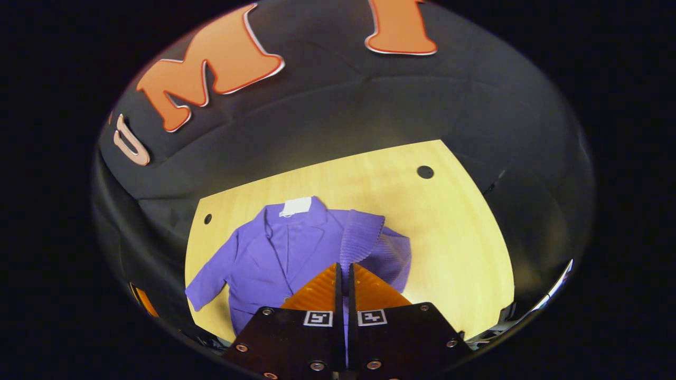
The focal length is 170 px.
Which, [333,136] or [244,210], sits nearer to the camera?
[333,136]

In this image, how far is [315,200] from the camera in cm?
46.4

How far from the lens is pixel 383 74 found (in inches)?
10.19

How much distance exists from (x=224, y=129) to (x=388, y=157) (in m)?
0.492

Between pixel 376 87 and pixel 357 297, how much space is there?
1.315ft

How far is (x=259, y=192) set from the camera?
55.8 centimetres

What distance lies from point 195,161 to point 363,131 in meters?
0.531

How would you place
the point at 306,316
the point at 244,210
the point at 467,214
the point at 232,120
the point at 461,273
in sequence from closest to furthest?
the point at 306,316 → the point at 461,273 → the point at 232,120 → the point at 467,214 → the point at 244,210

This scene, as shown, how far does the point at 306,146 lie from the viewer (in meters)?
0.464

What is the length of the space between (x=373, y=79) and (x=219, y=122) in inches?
14.41

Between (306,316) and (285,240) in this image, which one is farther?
(285,240)

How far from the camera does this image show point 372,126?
16.81 inches

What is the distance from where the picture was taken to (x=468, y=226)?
330mm

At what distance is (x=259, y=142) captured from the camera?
0.404 meters

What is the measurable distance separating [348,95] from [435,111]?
0.854 ft

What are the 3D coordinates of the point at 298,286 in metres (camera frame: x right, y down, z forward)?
(-0.089, 0.227, 0.314)

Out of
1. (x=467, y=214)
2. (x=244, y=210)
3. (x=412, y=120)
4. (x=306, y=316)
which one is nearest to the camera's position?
(x=306, y=316)

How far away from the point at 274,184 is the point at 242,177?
131mm

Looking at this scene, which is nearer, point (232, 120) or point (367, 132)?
point (232, 120)

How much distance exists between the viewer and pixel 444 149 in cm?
50.3

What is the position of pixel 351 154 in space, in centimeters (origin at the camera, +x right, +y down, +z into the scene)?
(4.0, -15.1, 54.7)

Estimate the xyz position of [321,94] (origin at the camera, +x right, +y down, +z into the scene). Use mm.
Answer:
(-37, -239, 298)

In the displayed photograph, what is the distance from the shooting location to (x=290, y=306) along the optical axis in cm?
7.6
